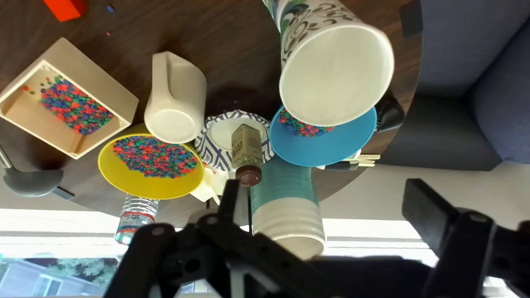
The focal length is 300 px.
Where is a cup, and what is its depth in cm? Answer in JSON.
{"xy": [284, 202], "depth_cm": 51.3}
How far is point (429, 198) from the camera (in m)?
0.14
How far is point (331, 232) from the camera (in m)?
1.31
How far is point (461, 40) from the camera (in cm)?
115.7
